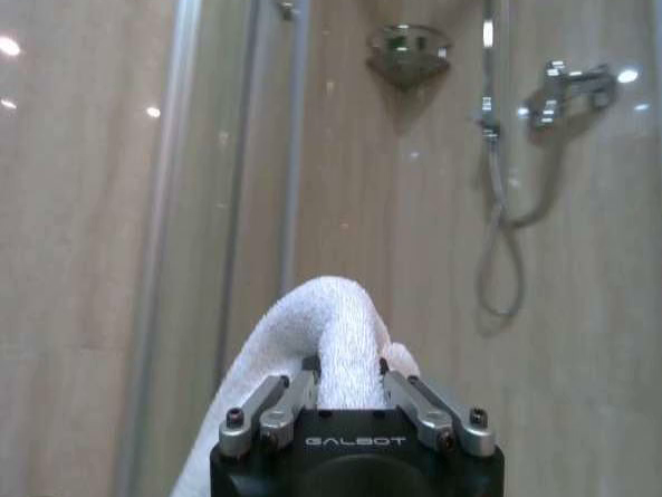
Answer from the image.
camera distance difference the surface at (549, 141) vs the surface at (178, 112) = 0.180 m.
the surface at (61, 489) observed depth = 0.688 m.
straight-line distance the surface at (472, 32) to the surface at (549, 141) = 0.435 m.
